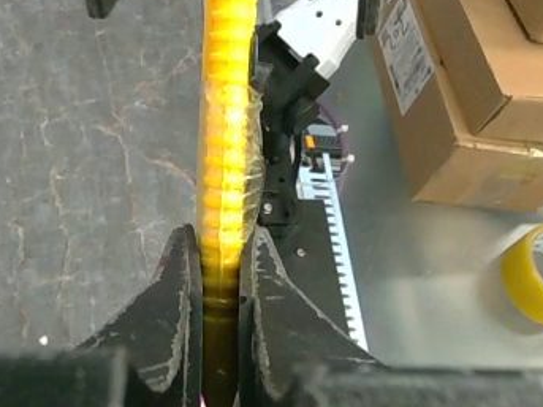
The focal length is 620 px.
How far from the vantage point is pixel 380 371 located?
3.6 cm

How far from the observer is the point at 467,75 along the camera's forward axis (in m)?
0.605

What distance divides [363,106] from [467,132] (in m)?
0.162

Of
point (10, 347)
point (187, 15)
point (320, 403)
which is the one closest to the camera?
point (320, 403)

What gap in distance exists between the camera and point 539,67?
23.31 inches

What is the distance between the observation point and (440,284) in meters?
0.642

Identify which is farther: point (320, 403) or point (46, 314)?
point (46, 314)

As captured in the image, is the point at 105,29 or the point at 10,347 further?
the point at 105,29

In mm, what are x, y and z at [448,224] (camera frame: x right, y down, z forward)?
(190, 21, 683)

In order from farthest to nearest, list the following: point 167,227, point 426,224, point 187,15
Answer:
point 187,15, point 426,224, point 167,227

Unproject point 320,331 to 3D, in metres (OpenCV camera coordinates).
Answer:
(0.007, 0.017, 0.087)

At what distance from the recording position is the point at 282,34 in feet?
1.743

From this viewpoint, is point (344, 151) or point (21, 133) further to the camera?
point (344, 151)

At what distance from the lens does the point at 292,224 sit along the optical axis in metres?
0.616

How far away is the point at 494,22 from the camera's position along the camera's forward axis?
0.611m

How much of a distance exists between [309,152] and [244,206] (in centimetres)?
56.3

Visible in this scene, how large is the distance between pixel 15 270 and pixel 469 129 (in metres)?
0.438

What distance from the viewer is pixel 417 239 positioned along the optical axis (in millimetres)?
661

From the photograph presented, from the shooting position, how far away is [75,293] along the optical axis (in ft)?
1.742

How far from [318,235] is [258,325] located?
543 millimetres

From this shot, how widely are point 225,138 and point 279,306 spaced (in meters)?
0.036

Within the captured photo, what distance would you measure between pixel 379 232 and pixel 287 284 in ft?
1.823

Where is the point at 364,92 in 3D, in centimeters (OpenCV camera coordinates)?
(11.2, -13.5, 75.2)
